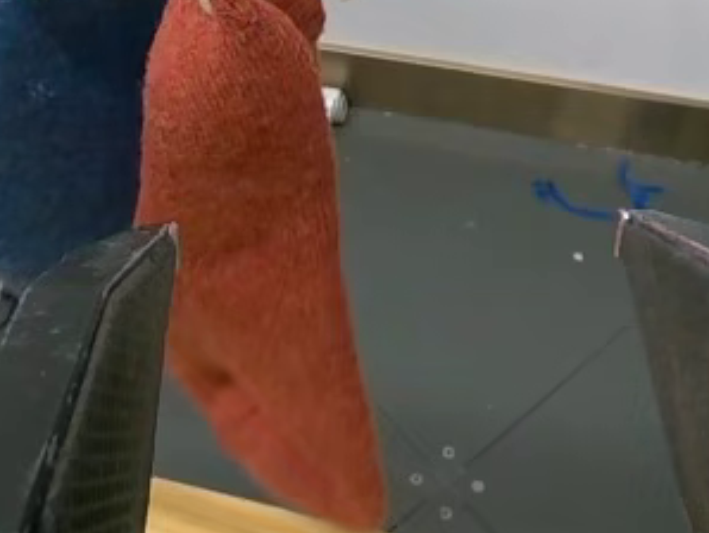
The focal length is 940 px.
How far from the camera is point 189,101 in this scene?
0.188 m

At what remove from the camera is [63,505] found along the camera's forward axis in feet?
0.217

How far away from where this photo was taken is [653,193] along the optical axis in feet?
3.661

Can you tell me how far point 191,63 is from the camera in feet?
0.607

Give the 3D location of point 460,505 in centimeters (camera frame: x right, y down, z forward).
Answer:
(9.9, 22.2, 91.1)

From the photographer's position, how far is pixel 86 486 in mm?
70

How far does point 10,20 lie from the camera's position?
0.205 metres

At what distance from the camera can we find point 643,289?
10.0 centimetres

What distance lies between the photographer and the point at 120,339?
7.7 cm

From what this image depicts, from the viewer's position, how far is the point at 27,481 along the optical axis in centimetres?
6.4
